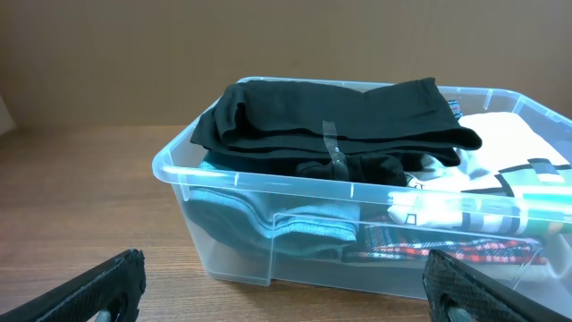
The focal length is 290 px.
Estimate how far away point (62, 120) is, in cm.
59.5
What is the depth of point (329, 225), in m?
0.230
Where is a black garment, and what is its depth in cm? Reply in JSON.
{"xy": [394, 120], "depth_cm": 28.7}
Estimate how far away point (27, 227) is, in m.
0.346
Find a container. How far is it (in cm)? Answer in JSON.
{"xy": [261, 259], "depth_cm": 26.2}
